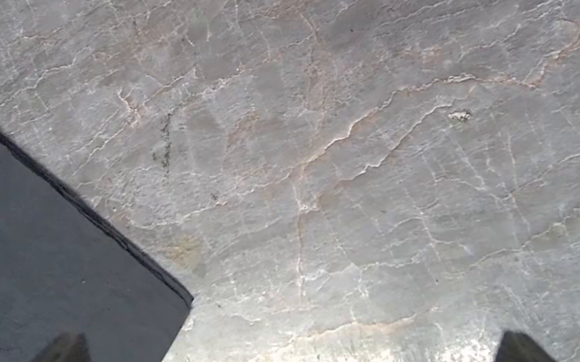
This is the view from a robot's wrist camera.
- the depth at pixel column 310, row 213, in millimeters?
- 271 mm
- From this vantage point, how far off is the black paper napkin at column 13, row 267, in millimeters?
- 305 mm
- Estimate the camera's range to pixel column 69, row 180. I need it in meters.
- 0.296 m
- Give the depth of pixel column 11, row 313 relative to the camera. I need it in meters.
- 0.308 m
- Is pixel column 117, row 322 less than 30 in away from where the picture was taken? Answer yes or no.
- Yes
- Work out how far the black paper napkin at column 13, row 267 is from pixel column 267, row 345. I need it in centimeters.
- 16.1 cm
